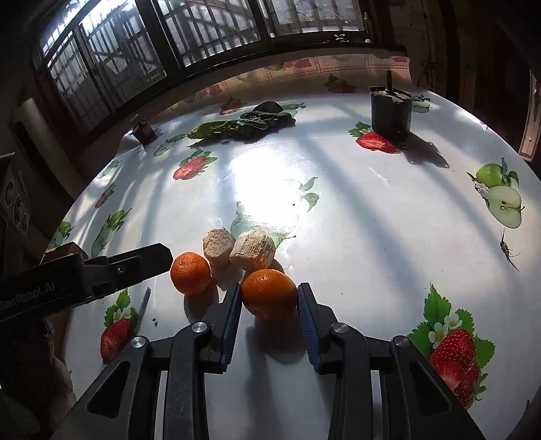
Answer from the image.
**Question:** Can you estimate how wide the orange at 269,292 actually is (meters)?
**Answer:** 0.030

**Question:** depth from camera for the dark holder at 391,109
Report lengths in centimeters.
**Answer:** 18.4

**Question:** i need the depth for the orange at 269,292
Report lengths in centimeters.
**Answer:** 10.4

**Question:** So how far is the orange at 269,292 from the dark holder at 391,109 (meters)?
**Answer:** 0.247

